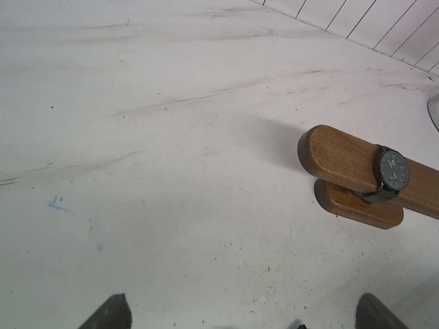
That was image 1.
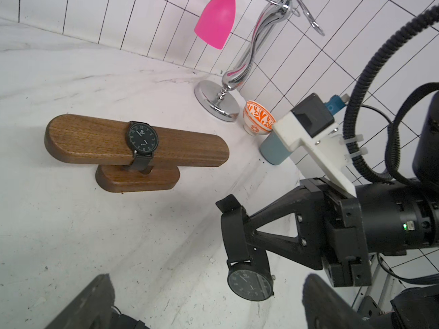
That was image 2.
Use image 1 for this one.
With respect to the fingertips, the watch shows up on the right side of the frame.
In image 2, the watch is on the left.
